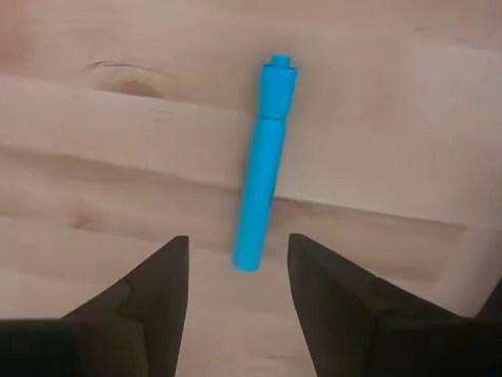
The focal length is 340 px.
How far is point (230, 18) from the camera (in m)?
0.164
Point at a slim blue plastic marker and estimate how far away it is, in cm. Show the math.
Position in the image: (260, 165)
Endpoints: (243, 270), (282, 55)
Apparent span = sqrt((282 - 243)^2 + (270 - 55)^2) = 219 px
Real span: about 12.1 cm
Distance = focal length * real span / apparent span = 340 * 12.1 / 219 = 18.8 cm
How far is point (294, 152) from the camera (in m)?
0.189
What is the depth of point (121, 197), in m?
0.210
